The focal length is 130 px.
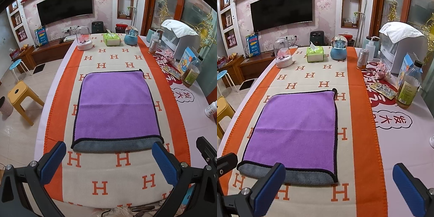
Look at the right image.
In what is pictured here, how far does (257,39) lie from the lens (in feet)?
6.455

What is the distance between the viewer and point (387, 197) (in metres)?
0.238

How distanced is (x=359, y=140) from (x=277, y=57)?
67.3 centimetres

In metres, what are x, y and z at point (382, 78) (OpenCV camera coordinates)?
(0.289, -0.162, 0.610)

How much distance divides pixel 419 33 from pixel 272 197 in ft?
2.447

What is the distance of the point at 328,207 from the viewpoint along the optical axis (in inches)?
9.33

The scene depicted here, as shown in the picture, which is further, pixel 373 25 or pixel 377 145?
pixel 373 25

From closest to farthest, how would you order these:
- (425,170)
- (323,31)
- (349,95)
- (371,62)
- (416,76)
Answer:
(425,170)
(416,76)
(349,95)
(371,62)
(323,31)

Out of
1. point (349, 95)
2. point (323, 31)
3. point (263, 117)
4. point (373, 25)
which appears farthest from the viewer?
point (323, 31)

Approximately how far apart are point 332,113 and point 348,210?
30.3 centimetres

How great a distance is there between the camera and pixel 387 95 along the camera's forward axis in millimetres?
503

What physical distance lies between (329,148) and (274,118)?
0.230 meters

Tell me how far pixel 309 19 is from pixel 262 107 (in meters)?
1.913

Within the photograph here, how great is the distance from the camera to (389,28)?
1.848 feet

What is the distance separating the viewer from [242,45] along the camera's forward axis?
199.7 centimetres

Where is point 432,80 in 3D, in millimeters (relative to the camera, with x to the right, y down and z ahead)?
(646, -201, 581)

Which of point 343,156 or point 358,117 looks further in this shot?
point 358,117

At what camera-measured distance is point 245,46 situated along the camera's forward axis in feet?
6.643

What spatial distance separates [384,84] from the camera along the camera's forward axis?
0.579m

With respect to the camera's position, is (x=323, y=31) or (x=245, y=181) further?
(x=323, y=31)

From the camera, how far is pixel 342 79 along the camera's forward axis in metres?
0.602

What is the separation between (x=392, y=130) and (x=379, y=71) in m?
0.325

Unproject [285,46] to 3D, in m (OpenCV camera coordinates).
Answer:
(-0.238, -0.369, 0.668)
